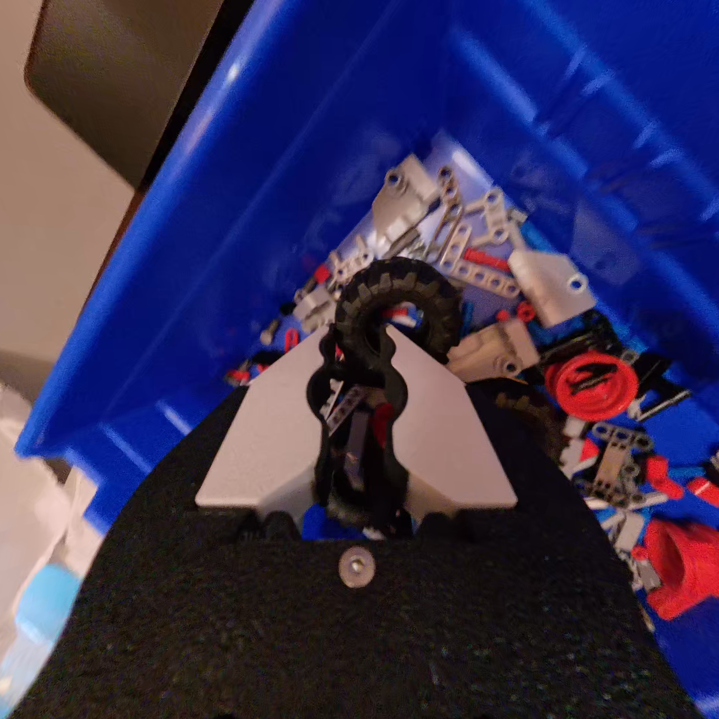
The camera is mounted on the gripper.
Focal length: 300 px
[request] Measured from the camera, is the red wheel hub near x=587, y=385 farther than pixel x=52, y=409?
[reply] yes
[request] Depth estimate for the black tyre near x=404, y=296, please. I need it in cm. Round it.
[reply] 12 cm
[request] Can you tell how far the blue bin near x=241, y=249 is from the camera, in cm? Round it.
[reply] 11 cm
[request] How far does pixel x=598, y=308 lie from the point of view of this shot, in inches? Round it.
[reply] 6 in
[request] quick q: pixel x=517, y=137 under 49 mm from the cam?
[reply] no
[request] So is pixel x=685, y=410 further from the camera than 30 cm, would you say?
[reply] no
